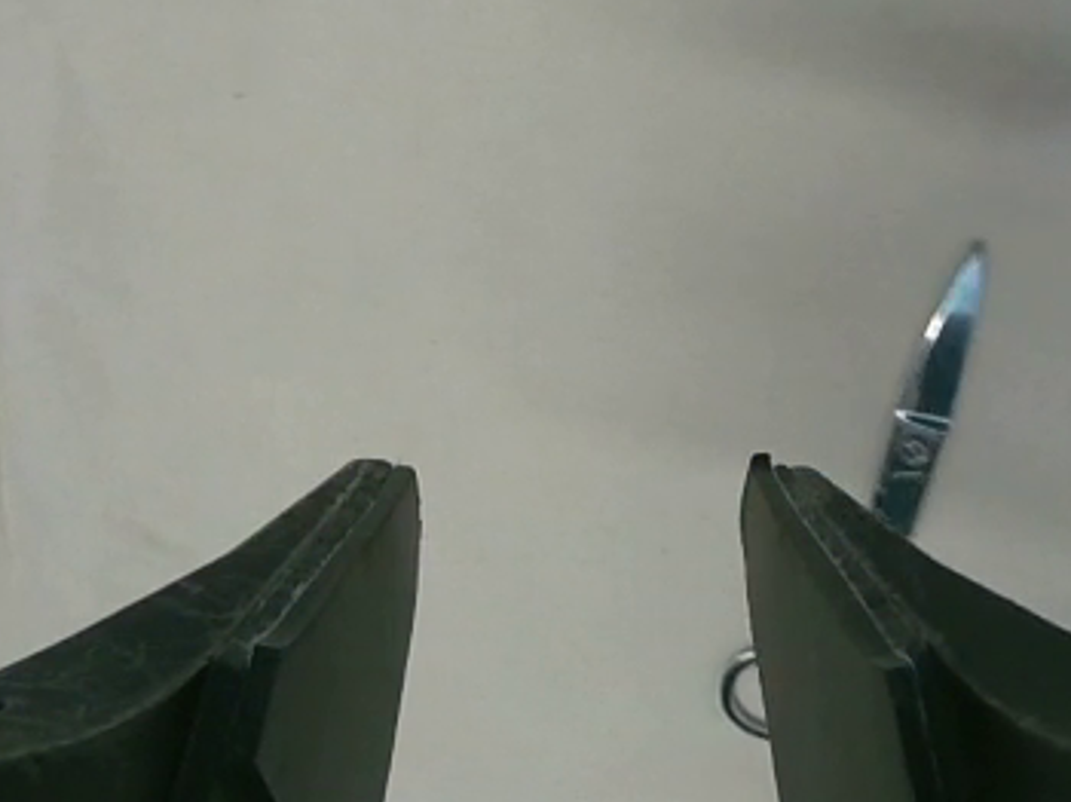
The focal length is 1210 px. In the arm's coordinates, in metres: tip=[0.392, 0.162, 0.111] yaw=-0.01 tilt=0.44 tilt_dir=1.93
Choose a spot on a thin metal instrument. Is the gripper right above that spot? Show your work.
Thin metal instrument: pixel (925, 414)
Going straight down, the gripper lands at: (651, 192)
Error right in the image ~ 0.059 m
Error up in the image ~ -0.046 m
Image right, in the arm's axes = (cos(yaw), sin(yaw)) = (cos(-0.01), sin(-0.01)) = (1.000, -0.010)
Image up, in the arm's axes = (-sin(yaw), cos(yaw)) = (0.010, 1.000)
Move = error right * image right + error up * image up = 0.059 * (1.000, -0.010) + (-0.046) * (0.010, 1.000) = (0.059, -0.047) m
Goal = tip + move = (0.392, 0.162) + (0.059, -0.047) = (0.451, 0.115) m
Distance to move = sqrt(0.059**2 + (-0.047)**2) = 0.075 m
Lined up (within 0.02 m)? 0.075 >= 0.02, so no
